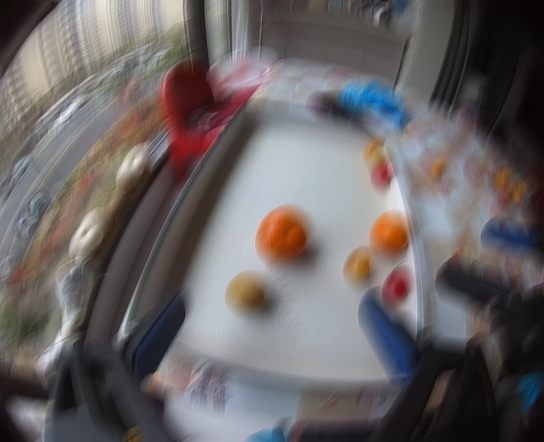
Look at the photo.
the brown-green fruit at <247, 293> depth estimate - 0.133 m
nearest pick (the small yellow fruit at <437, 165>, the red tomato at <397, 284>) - the red tomato
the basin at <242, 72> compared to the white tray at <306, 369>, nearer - the white tray
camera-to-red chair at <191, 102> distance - 0.714 m
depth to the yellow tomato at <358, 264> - 0.153 m
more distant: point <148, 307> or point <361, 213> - point <361, 213>
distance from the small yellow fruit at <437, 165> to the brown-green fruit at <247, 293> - 0.341 m
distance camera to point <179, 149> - 0.787 m
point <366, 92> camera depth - 0.362 m
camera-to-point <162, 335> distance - 0.076 m
